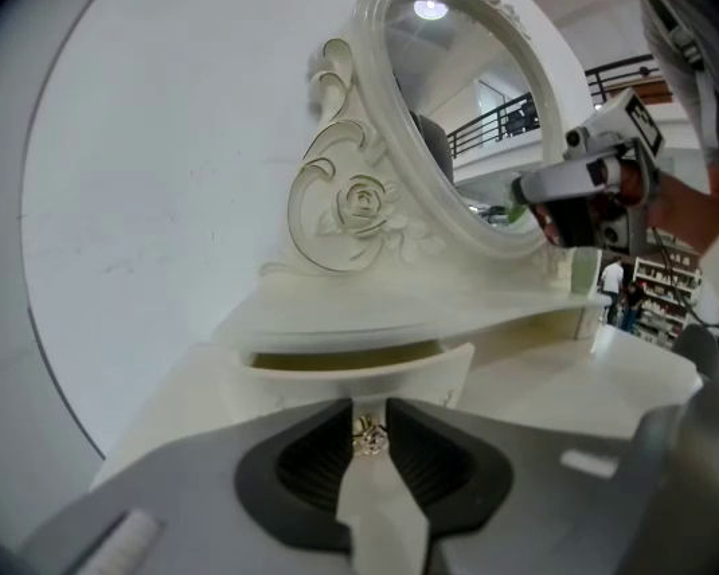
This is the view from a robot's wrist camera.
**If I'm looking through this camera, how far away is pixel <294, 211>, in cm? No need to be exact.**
About 21cm.

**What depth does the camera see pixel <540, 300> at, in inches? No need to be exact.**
About 9in.

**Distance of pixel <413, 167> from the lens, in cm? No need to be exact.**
About 23cm.

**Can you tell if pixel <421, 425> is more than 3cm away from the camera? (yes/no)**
Yes.

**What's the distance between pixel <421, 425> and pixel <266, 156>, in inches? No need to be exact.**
About 12in.

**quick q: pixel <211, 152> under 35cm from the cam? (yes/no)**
Yes.

